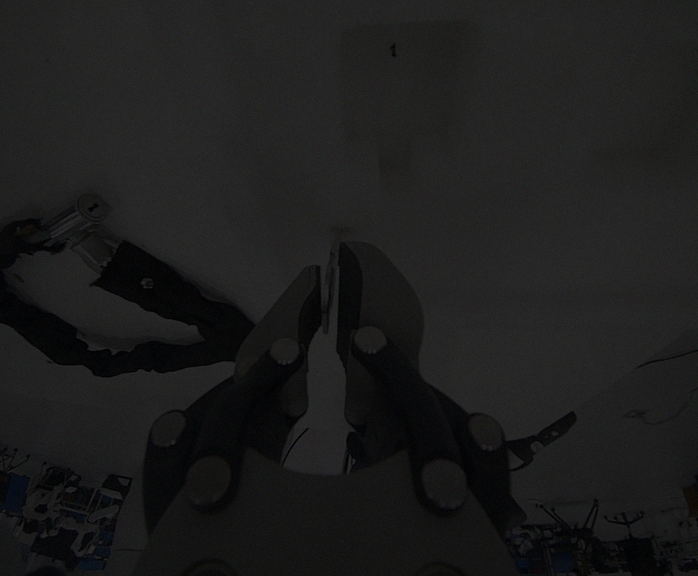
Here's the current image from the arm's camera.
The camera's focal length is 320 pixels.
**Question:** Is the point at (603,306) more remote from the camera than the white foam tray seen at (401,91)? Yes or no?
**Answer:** yes

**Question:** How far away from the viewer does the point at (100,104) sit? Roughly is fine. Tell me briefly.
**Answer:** The point at (100,104) sits about 5 inches away.

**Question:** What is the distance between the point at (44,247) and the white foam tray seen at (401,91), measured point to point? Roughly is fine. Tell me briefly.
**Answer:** approx 8 inches

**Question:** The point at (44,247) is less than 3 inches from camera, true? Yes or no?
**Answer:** no

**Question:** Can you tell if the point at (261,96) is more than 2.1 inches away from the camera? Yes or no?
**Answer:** yes

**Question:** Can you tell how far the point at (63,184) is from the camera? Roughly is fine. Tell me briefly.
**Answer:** About 6 inches from the camera.

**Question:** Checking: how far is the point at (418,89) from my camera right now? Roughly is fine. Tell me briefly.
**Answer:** It's about 4 inches away.

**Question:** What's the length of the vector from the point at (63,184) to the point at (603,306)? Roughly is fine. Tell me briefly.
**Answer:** About 13 inches.

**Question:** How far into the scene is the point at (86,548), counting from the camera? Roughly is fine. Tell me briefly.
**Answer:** 160 inches or so.

